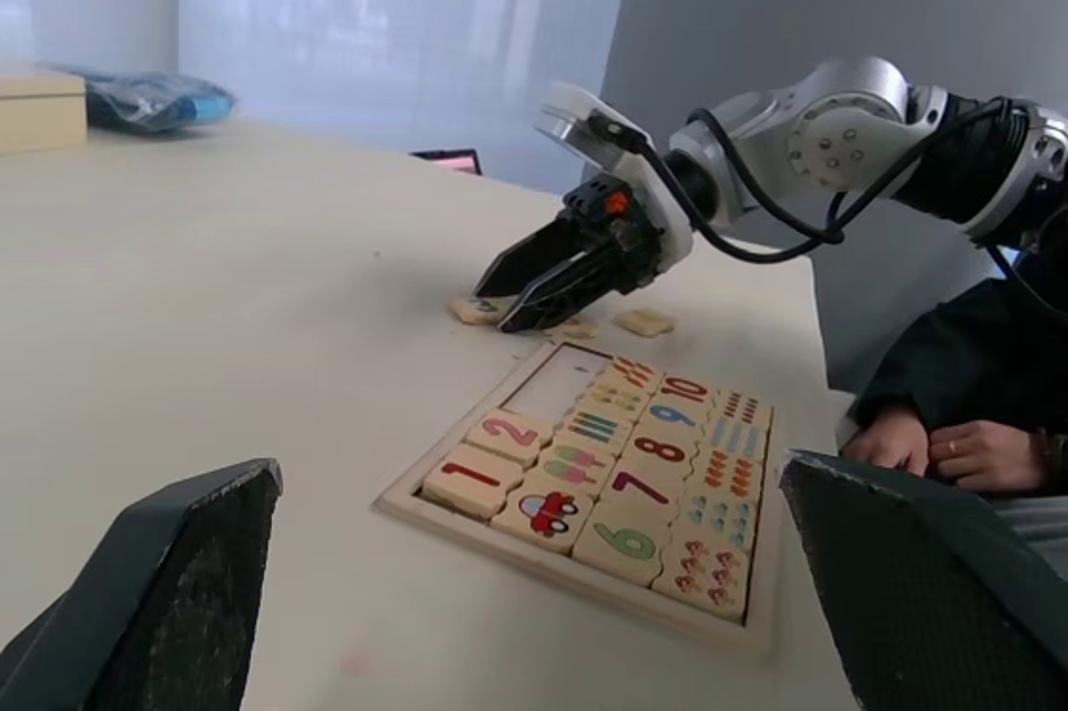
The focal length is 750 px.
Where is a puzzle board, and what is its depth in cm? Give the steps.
Pixel: (610, 474)
Opposite edges: (467, 416), (779, 537)
Size in the image = sqrt((779 - 467)^2 + (537 - 416)^2) = 335 px
Actual size ≈ 13.0 cm
Distance = focal length * actual size / size in the image = 750 * 13.0 / 335 = 29.1 cm
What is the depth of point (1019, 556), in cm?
6.8
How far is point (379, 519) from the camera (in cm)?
24.6
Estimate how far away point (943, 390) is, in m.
0.93
